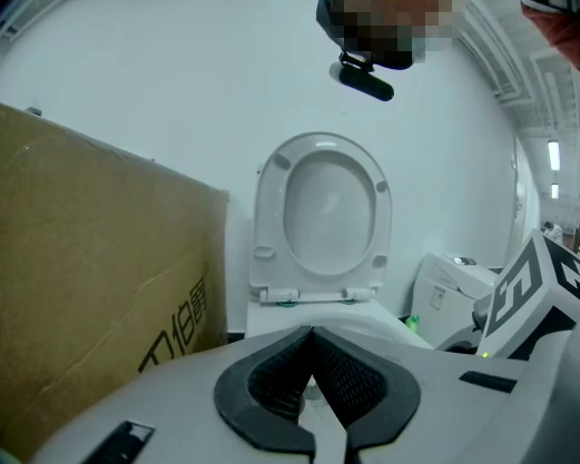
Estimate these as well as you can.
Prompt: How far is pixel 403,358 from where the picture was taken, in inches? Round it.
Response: ~2 inches

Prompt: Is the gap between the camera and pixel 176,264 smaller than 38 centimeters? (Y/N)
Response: Y

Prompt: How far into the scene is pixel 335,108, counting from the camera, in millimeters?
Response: ~559 millimeters

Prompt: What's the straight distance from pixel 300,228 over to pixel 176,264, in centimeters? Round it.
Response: ~24 centimeters

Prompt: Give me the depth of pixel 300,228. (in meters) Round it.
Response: ~0.37 meters

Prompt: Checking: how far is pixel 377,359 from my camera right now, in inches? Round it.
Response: ~2 inches

